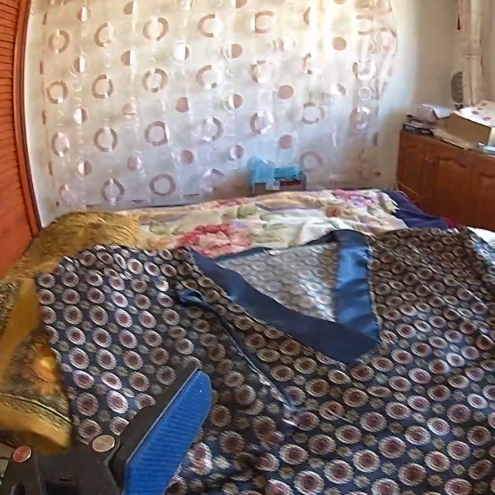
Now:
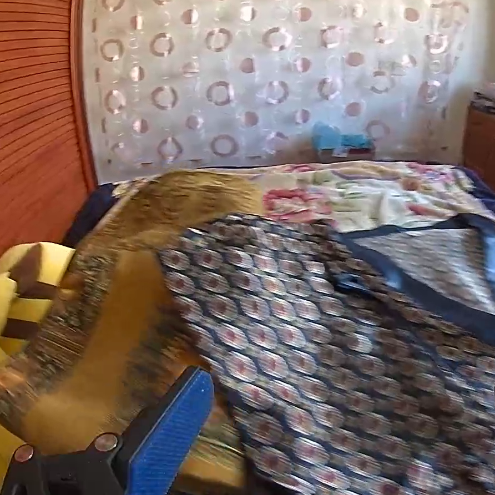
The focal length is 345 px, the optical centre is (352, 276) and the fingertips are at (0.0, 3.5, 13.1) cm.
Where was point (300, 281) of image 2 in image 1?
[144, 296]
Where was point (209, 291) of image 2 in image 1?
[65, 303]
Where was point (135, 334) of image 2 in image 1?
[19, 336]
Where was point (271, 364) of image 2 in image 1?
[104, 359]
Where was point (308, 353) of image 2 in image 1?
[138, 353]
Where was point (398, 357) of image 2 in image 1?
[216, 358]
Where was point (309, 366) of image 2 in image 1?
[137, 363]
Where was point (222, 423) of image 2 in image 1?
[57, 396]
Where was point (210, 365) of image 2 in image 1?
[57, 355]
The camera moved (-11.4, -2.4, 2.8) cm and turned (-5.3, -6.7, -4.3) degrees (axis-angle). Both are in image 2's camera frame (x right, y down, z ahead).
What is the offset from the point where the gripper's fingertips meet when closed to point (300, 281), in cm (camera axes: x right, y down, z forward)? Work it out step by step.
Match in image 1: (144, 296)
Lens distortion: too large to triangulate
Depth: about 26.2 cm
Right of the camera = (x - centre x) * depth / focal length = (300 - 352) * 26.2 / 345 = -3.9 cm
Down from the camera = (y - centre y) * depth / focal length = (281 - 276) * 26.2 / 345 = 0.4 cm
From the fingertips = (right, down, depth) - fingertips = (-3.9, 0.4, 26.2) - (0.0, 3.5, 13.1) = (-3.9, -3.1, 13.1) cm
Between the fingers? no
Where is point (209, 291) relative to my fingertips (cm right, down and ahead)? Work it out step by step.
Match in image 1: (65, 303)
Lens distortion: too large to triangulate
Depth: about 19.8 cm
Right of the camera: about -8.7 cm
Down from the camera: about 0.9 cm
From the fingertips = (right, down, depth) - fingertips = (-8.7, 0.9, 19.8) - (0.0, 3.5, 13.1) = (-8.7, -2.6, 6.7) cm
Between the fingers? no
